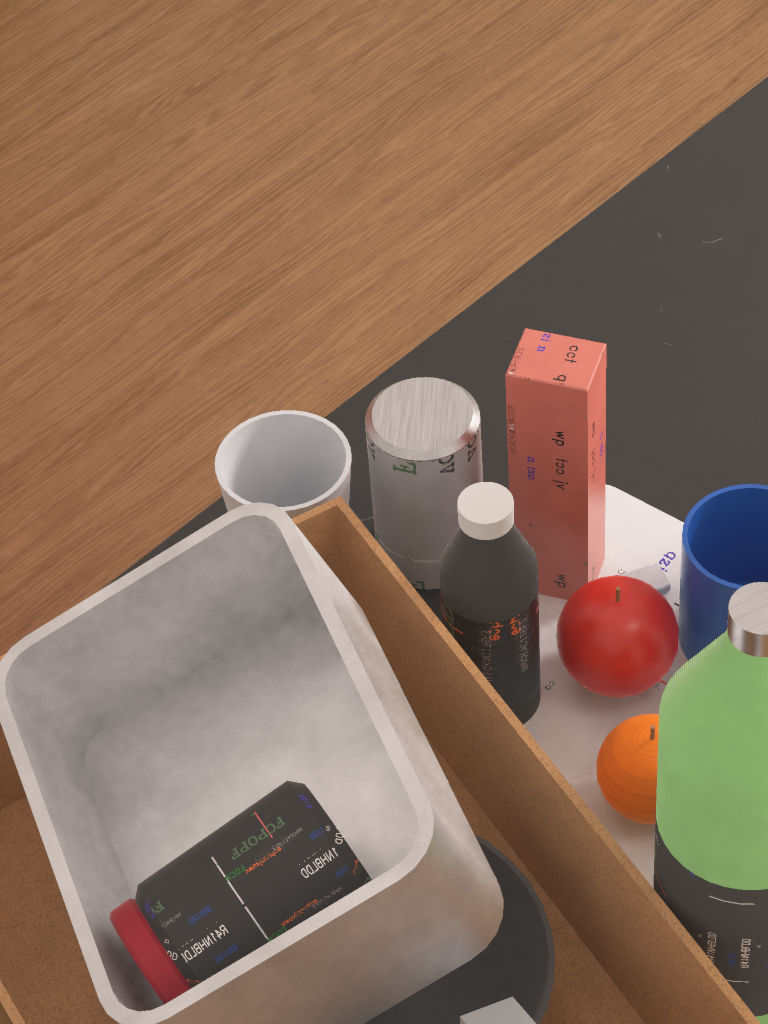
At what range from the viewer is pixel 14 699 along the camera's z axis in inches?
54.84

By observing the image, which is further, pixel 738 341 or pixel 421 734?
pixel 738 341

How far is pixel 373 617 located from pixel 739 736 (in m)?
0.362

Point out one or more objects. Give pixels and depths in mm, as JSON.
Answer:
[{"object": "can", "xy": [421, 470], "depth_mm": 1518}, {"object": "bin", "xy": [214, 732], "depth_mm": 1429}]

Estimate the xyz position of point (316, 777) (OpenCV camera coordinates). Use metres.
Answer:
(-0.035, 0.137, 1.386)

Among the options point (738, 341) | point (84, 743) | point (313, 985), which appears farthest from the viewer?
point (738, 341)

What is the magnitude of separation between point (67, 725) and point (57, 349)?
161.3 centimetres

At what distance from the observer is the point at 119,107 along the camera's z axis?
129.48 inches

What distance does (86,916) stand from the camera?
50.70 inches

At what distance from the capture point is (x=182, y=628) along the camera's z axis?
1.429m

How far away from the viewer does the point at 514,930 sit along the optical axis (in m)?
1.393

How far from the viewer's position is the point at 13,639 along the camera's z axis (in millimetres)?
2736

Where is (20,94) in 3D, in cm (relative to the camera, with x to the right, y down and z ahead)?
(-45.0, -51.7, 331.6)

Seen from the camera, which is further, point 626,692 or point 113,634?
point 626,692

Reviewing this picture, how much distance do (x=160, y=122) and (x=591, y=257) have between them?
1.565m

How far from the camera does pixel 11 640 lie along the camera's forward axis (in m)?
2.735

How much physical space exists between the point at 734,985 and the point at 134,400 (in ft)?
5.648

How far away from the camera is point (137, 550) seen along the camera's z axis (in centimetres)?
280.6
